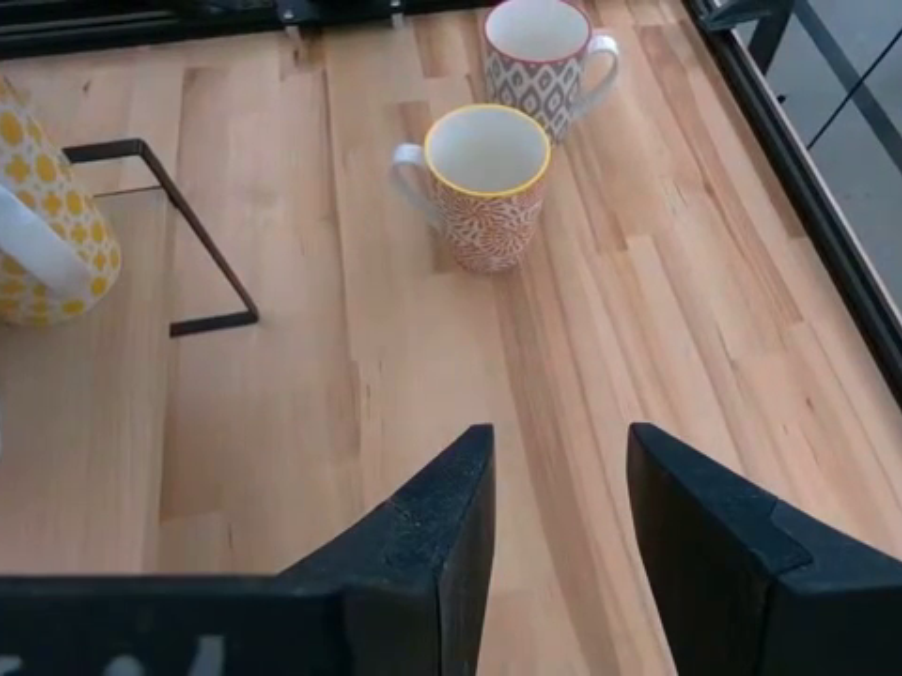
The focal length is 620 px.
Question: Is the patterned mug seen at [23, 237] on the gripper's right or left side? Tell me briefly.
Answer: Left, judging by the image.

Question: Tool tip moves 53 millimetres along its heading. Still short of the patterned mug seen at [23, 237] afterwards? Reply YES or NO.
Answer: YES

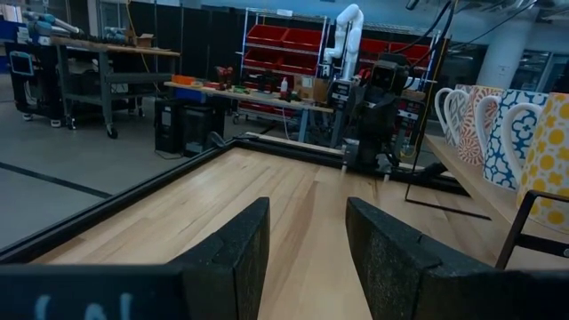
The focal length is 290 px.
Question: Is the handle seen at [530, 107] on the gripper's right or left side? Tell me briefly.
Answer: Right, judging by the image.

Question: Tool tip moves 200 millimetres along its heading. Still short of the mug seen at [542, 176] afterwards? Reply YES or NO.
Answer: NO

